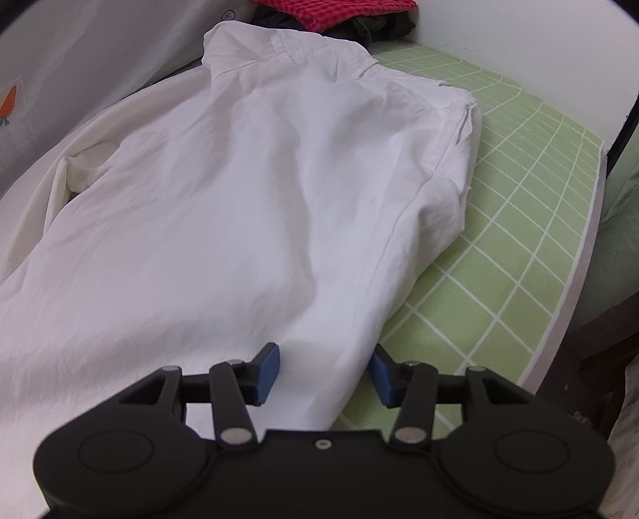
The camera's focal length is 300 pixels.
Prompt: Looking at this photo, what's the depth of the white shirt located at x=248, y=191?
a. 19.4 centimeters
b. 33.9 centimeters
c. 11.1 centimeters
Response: a

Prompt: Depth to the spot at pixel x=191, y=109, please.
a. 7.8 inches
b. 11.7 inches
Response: b

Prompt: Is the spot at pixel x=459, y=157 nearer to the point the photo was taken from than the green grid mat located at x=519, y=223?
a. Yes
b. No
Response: a

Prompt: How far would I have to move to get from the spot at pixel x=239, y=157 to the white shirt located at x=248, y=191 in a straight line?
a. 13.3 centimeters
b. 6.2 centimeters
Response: b

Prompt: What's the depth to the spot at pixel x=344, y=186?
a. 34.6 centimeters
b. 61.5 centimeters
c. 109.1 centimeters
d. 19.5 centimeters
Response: d

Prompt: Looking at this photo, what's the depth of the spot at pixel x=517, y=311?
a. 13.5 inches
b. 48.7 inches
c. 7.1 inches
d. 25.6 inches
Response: c

